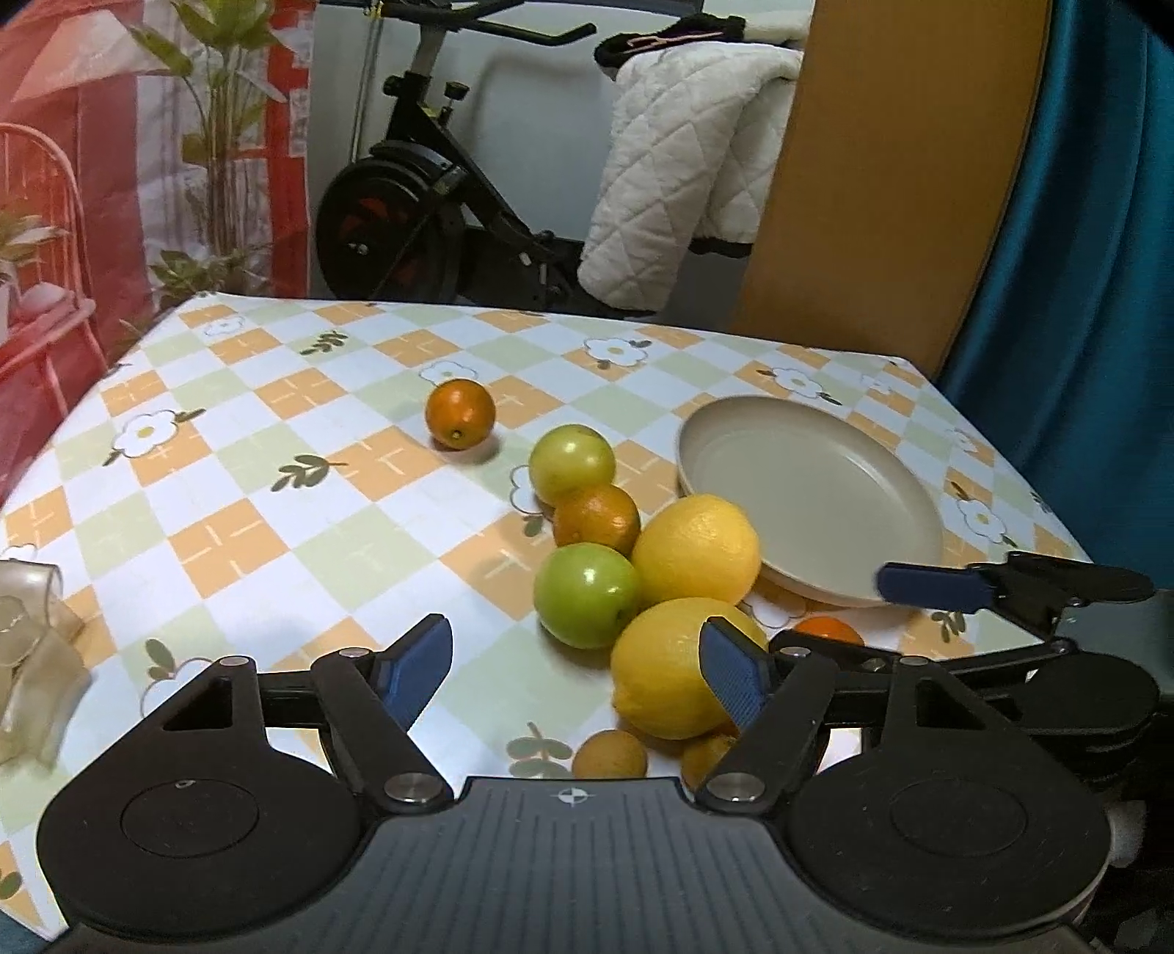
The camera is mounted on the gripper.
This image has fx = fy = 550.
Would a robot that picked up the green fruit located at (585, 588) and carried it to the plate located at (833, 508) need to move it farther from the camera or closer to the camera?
farther

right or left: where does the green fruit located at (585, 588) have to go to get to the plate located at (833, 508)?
right

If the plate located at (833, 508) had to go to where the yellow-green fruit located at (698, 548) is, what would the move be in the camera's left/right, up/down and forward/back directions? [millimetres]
122 mm left; 15 mm down; 110 mm back

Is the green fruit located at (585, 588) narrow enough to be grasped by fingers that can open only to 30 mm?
no

